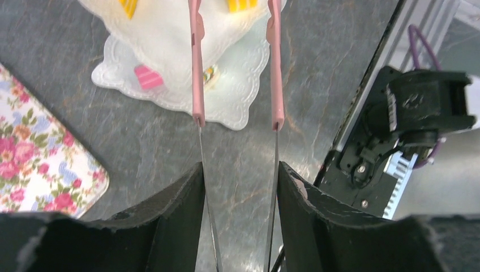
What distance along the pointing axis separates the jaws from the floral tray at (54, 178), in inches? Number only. 4.0
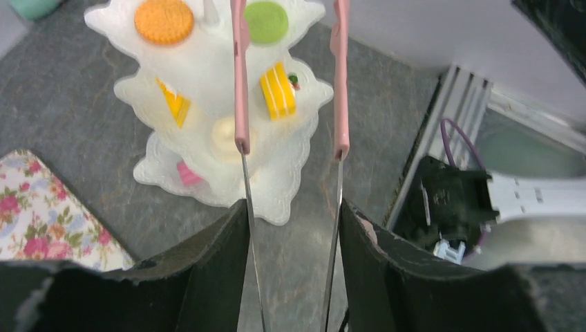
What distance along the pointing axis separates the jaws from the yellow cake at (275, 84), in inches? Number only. 8.8
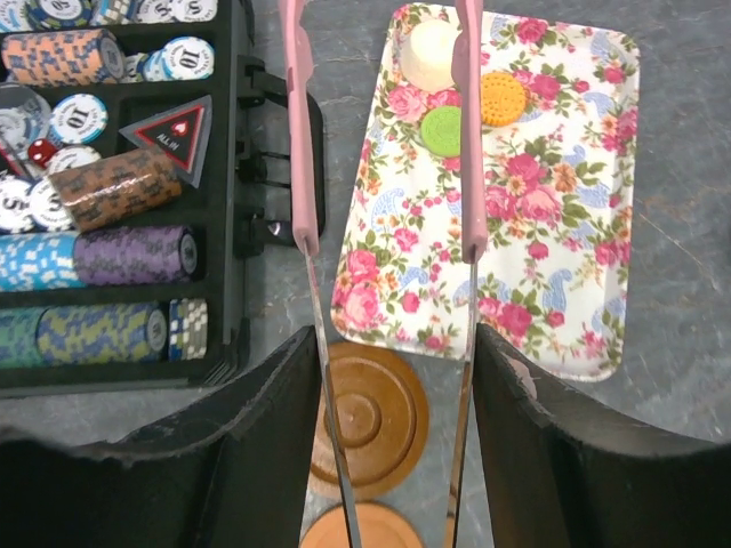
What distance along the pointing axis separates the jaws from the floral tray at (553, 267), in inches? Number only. 6.5
